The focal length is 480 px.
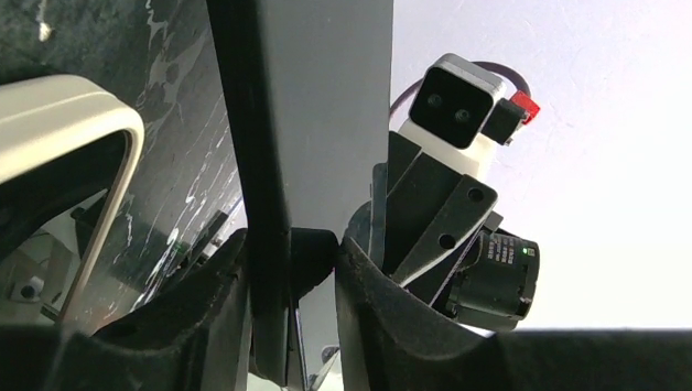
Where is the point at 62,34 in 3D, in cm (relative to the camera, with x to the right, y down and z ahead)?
(-3.9, -2.2, 6.1)

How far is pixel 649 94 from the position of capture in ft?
1.981

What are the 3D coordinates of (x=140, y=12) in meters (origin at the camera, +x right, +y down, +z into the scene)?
(-0.036, -0.032, 0.079)

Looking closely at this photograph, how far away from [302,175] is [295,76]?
0.027 metres

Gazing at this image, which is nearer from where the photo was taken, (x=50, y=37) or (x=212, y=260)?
(x=50, y=37)

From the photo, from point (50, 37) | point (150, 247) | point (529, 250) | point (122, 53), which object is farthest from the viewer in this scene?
point (529, 250)

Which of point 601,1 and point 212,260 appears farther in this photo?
point 601,1

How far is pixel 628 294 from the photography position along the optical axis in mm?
723

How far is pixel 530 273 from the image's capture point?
33.1 centimetres

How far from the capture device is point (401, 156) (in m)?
0.271

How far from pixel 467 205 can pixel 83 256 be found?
0.616ft

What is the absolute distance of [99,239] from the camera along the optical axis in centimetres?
12.5

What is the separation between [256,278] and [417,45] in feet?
1.791

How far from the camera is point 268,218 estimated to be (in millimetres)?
113

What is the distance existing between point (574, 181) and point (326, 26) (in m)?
0.621

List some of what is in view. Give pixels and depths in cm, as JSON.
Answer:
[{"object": "thin glossy slab", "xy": [333, 58], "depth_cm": 13.1}]

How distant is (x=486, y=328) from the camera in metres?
0.358

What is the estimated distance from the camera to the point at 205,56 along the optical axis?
5.07 inches
